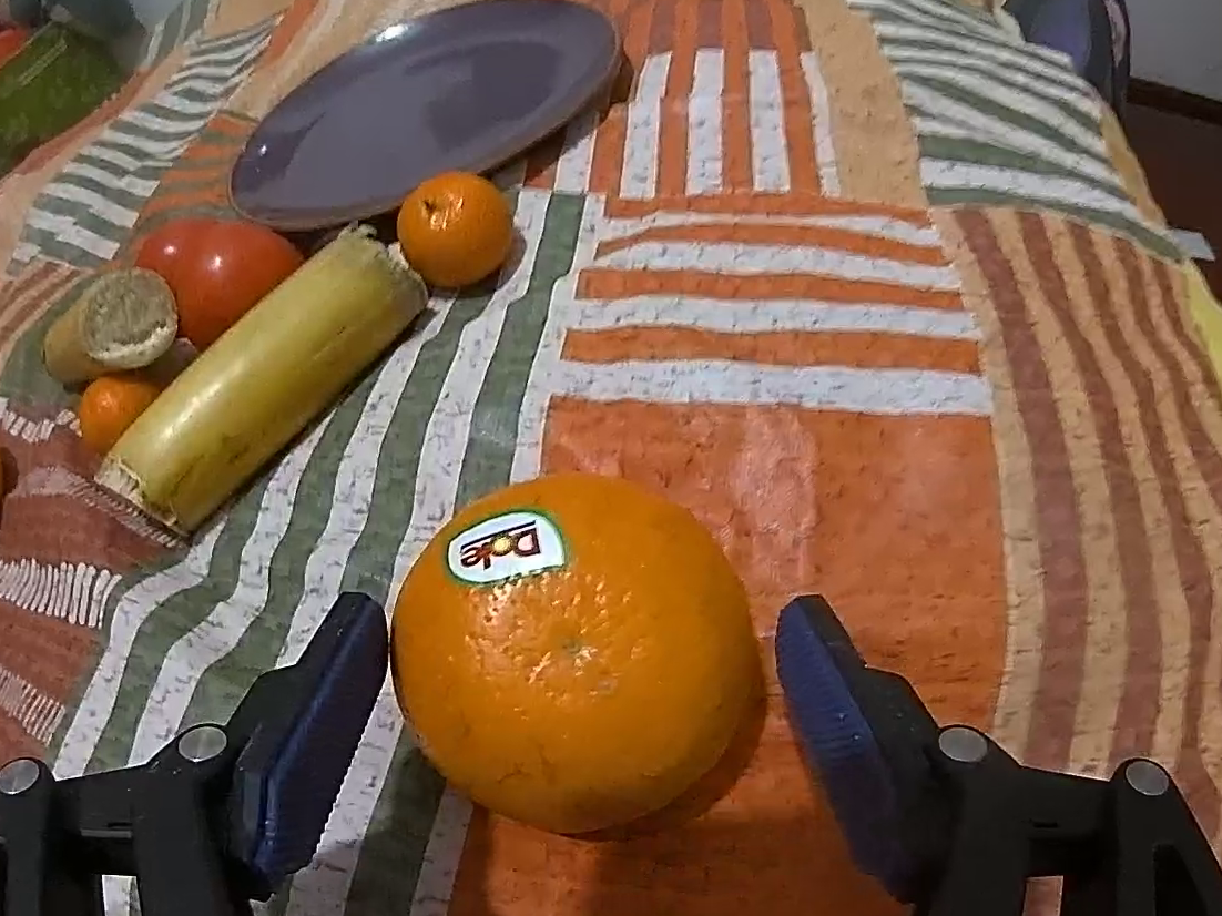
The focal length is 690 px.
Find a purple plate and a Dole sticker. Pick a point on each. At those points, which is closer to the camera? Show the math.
Purple plate: pixel (465, 87), depth ≈ 30.0 cm
Dole sticker: pixel (520, 542), depth ≈ 10.7 cm
Comparison: 10.7 < 30.0
Closer to the camera: Dole sticker
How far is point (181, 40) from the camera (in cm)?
47.8
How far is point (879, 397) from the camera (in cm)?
16.0
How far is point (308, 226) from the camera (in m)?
0.236
